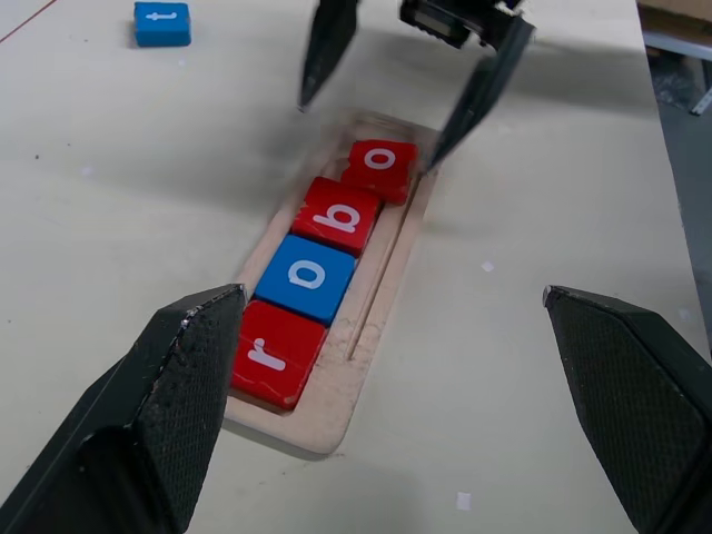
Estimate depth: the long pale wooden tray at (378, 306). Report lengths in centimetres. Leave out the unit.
17.4
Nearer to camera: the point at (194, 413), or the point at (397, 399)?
point at (194, 413)
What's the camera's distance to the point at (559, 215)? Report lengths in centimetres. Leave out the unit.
21.1
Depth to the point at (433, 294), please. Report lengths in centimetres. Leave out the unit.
18.2
